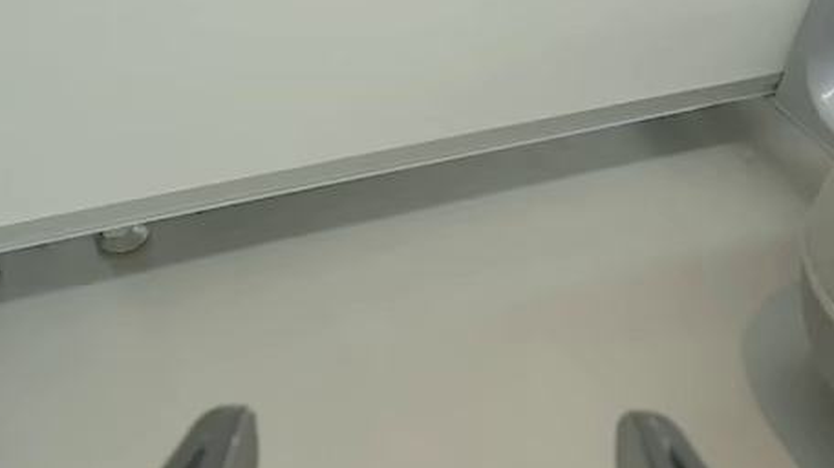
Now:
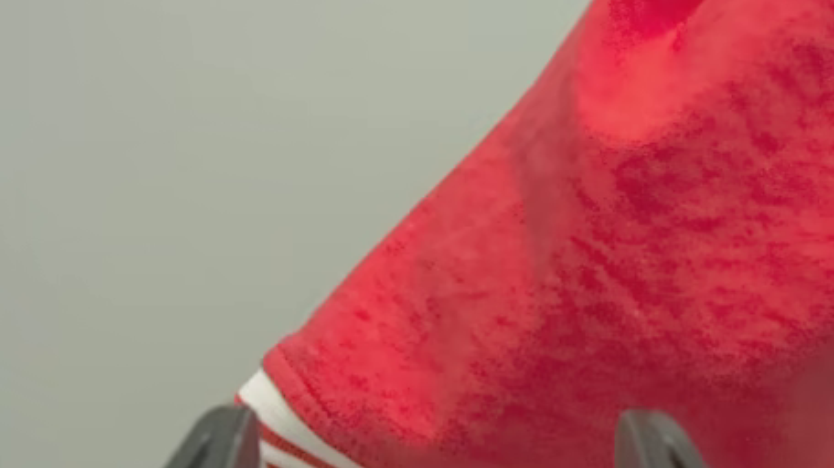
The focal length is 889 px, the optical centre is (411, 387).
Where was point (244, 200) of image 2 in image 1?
out of view
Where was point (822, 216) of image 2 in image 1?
out of view
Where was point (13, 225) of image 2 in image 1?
out of view
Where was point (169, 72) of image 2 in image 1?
out of view
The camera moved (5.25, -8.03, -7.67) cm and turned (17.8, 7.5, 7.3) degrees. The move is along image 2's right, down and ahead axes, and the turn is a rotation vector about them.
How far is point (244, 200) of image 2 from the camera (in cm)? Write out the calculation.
Same point in image 1: out of view, so can't triangulate
Depth by eye: about 60.3 cm
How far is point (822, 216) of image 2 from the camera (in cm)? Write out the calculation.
Same point in image 1: out of view, so can't triangulate
Depth by eye: about 13.4 cm
